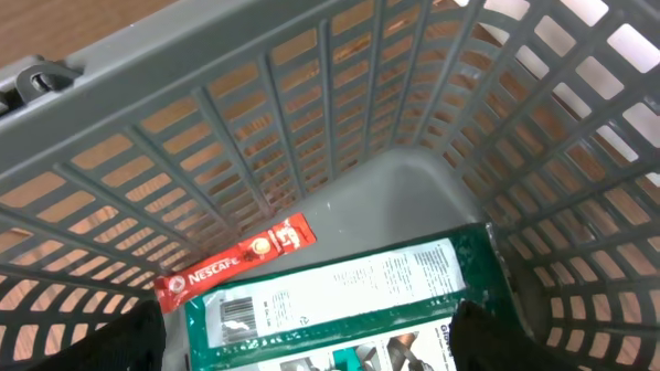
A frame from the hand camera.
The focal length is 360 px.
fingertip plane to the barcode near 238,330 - 0.169 meters
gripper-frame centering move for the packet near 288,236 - left 0.021 meters, down 0.125 meters
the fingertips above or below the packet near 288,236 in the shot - below
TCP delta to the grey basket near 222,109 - left 0.047 meters, up 0.028 meters, forward 0.125 meters
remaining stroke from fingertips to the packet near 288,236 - 0.235 meters
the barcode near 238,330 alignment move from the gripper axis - left 0.064 meters, down 0.185 meters
